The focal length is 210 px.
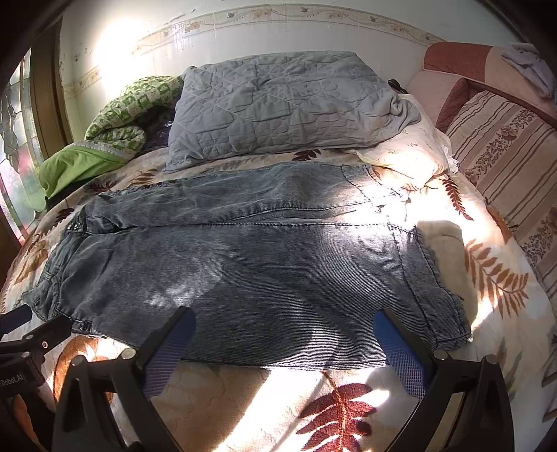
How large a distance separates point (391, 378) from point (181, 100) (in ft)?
2.381

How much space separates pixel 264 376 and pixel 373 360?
8.5 cm

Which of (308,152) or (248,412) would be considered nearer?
(248,412)

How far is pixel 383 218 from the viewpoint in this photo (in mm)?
239

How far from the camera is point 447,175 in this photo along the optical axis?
414 mm

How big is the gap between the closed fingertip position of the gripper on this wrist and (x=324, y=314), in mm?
59

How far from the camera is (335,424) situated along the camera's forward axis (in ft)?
0.365

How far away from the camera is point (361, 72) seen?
0.422m

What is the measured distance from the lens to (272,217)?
271mm

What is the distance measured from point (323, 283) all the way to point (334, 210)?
0.134m

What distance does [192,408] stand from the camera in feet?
0.391

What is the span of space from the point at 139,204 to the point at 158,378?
28.6 cm

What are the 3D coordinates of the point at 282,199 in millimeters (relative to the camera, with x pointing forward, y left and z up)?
(276, 0, 59)

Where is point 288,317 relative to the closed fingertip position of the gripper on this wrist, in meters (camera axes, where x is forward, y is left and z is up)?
(0.044, -0.004, -0.026)

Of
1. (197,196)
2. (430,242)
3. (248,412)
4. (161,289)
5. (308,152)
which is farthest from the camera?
(308,152)

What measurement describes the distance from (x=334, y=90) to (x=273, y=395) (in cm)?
55.6

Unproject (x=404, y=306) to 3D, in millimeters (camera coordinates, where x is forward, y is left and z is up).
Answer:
(156, -105, -53)

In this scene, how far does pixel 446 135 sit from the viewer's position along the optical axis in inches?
17.74

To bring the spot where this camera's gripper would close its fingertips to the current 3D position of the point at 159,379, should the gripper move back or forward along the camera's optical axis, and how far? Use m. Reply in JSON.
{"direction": "back", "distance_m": 0.065}

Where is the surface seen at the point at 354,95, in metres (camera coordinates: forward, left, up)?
(0.378, -0.164, 0.340)

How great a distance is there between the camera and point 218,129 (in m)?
0.421

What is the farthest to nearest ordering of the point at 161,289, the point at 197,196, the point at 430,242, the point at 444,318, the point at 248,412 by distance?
the point at 197,196
the point at 430,242
the point at 161,289
the point at 444,318
the point at 248,412

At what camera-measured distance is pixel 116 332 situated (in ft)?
0.496

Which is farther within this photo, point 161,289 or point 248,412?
point 161,289

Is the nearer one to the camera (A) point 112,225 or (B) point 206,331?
(B) point 206,331

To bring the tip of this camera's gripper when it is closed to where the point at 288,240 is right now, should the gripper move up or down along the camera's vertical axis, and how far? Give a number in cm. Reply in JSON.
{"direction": "up", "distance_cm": 4.1}

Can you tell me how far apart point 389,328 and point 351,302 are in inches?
3.37
